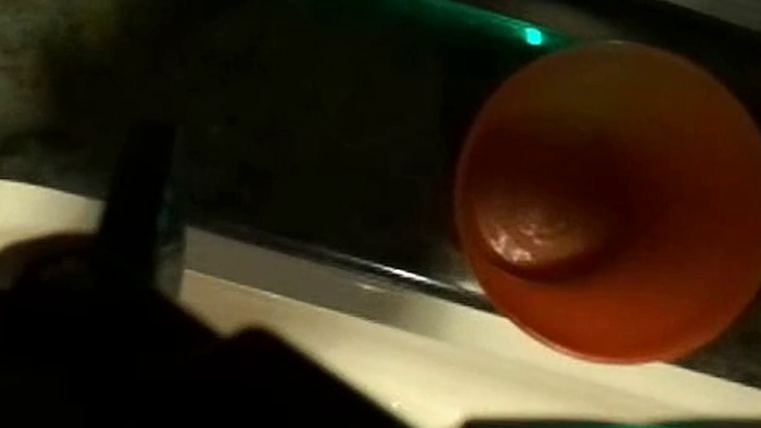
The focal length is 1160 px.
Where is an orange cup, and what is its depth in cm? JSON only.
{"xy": [620, 202], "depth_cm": 35.4}
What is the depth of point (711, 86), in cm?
27.8
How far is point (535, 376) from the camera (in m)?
0.370
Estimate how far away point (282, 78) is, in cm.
36.5
